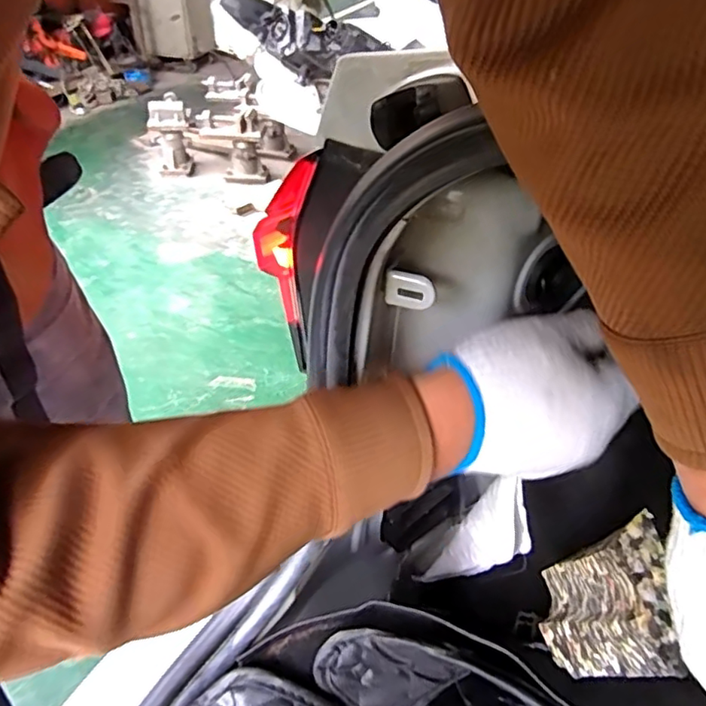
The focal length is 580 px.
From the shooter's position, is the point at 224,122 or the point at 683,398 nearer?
the point at 683,398

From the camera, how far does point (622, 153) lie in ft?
0.552

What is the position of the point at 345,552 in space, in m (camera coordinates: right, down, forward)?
(-0.007, 0.189, 0.556)

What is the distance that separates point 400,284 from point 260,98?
7.038 feet

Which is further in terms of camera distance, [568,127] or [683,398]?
[683,398]

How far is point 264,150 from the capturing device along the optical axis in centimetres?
270.8

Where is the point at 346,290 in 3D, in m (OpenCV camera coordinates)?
(-0.003, -0.033, 0.306)

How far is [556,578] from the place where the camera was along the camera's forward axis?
1.243 ft

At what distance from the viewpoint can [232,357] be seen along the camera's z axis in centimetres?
173.1

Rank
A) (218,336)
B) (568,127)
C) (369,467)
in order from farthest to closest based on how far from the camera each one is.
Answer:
(218,336), (369,467), (568,127)

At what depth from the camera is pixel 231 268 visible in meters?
2.010

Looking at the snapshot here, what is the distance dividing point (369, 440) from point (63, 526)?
0.425 feet

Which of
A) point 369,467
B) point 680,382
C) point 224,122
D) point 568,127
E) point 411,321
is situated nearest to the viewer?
point 568,127

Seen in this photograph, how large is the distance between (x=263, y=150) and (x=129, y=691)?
98.99 inches

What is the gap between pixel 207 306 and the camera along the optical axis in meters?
1.846

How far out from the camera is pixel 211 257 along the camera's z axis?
80.44 inches

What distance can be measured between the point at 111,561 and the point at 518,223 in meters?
0.275

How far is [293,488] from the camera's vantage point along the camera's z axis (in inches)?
10.38

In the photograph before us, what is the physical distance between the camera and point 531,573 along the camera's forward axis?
0.460 meters

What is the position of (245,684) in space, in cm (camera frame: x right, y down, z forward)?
(-7.2, 22.5, 40.3)

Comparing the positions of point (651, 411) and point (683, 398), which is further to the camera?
point (651, 411)

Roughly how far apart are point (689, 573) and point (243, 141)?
2.495 meters

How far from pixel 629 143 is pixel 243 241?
81.86 inches
